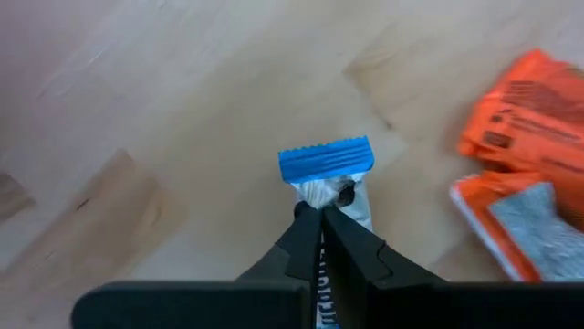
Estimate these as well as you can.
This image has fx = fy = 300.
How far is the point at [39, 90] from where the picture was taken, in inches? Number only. 5.2
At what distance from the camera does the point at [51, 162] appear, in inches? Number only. 5.3
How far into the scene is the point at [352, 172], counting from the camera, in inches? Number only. 4.3
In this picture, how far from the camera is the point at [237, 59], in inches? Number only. 5.0
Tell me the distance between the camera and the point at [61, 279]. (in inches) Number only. 5.5
